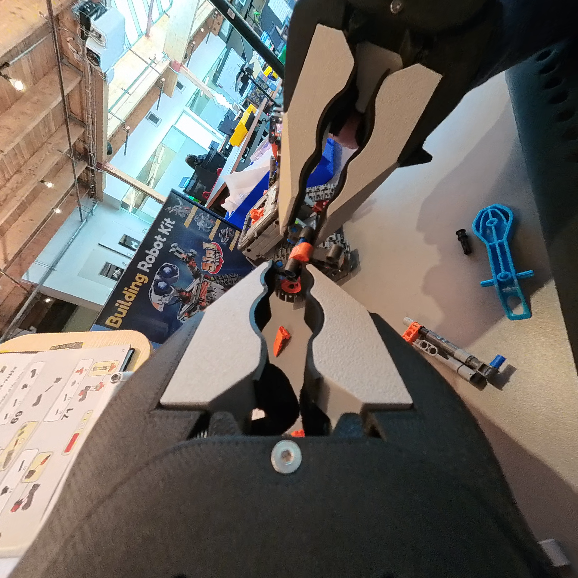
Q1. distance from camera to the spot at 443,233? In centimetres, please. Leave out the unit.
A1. 23.3

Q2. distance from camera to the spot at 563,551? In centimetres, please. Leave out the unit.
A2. 11.3

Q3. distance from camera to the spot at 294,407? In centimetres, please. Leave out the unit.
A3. 25.3

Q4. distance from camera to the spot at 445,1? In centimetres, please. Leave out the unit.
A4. 10.6

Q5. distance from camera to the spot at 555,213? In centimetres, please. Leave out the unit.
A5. 15.8

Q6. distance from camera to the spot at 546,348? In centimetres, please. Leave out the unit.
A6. 14.6

